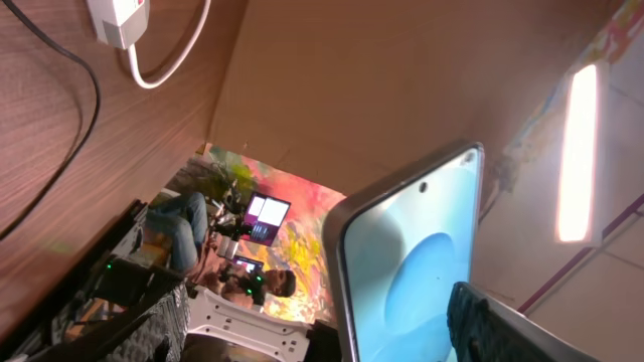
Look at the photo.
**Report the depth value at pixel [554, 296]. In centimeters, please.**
About 195.7 centimeters

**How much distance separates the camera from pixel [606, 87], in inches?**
About 68.4 inches

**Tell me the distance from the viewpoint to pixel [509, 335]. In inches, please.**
About 2.6 inches

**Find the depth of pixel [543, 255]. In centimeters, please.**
About 205.4 centimeters

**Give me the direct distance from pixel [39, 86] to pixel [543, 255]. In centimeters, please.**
About 248.7 centimeters

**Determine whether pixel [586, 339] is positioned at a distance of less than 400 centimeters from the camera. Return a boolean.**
True

